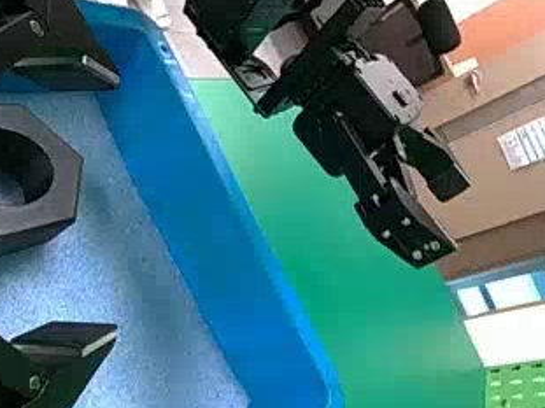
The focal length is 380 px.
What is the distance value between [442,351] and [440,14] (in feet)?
4.736

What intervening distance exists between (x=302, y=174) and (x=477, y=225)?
207.9 cm

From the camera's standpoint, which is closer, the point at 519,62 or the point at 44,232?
the point at 44,232

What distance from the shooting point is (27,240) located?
255 millimetres

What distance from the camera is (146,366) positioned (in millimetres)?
306

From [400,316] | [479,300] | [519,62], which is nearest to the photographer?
[400,316]

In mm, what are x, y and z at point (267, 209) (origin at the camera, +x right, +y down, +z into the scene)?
(-7, 7, 527)

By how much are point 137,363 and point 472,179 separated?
2394 millimetres

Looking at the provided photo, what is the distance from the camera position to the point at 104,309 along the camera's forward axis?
299 mm

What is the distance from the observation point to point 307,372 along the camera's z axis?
326mm

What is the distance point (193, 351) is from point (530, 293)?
344.4 centimetres

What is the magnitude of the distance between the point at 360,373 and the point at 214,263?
0.336 meters

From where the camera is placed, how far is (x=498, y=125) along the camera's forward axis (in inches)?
84.39

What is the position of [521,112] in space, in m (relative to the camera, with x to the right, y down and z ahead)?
(1.416, -0.520, 2.073)

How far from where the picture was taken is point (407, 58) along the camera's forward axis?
1.732m

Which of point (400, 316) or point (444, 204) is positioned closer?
point (400, 316)

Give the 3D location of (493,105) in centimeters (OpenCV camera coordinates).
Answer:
(130.9, -58.3, 217.1)

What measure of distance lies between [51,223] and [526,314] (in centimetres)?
155.9

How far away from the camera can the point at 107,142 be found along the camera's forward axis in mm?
362

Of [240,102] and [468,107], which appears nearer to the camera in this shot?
[240,102]

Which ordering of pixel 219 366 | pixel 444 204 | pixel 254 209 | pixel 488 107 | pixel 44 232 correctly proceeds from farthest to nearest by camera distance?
pixel 444 204 > pixel 488 107 > pixel 254 209 > pixel 219 366 > pixel 44 232

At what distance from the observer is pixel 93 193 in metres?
0.331

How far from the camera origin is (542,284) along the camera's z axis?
289.8 centimetres
